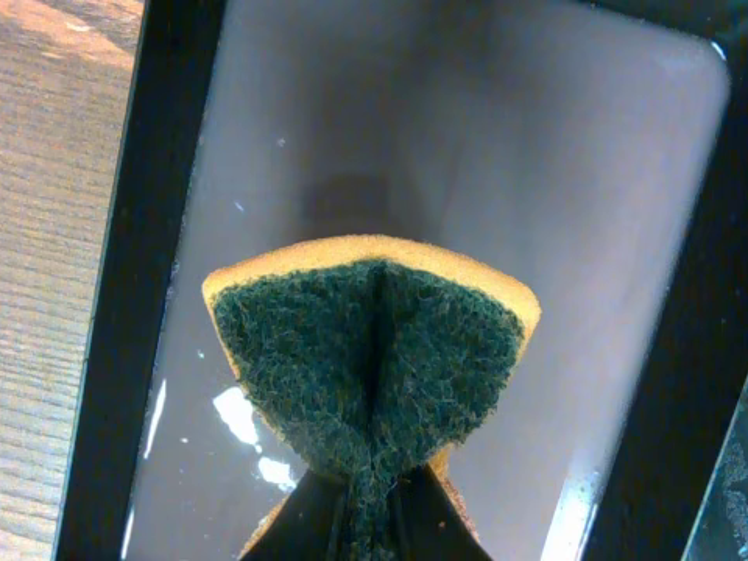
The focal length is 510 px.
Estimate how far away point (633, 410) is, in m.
0.19
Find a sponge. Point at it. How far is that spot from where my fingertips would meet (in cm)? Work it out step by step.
Where the fingertips would meet: at (365, 461), depth: about 9.5 cm
Sponge: at (374, 328), depth: about 8.9 cm
Forward = object depth - fingertip depth = 8.9 - 9.5 = -0.6 cm
Right of the fingertips: about 0.2 cm
Down from the fingertips: about -2.6 cm
Straight-line distance = sqrt(forward^2 + right^2 + down^2) = sqrt((-0.6)^2 + 0.2^2 + (-2.6)^2) = 2.7 cm
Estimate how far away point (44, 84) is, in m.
0.17
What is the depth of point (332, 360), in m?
0.09
